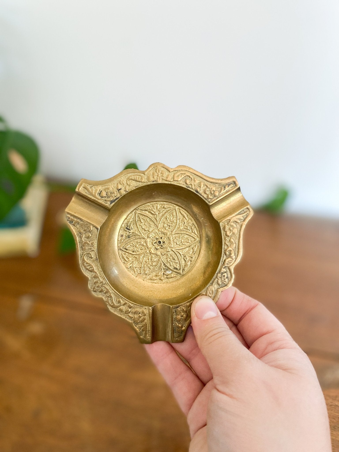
Question: What's the distance to the brass ashtray at (x=158, y=243) from the camera position?
A. 368mm
B. 255mm
Answer: B

Question: how wide is the brass ashtray at (x=158, y=243), more than 300mm?
A. Yes
B. No
Answer: B

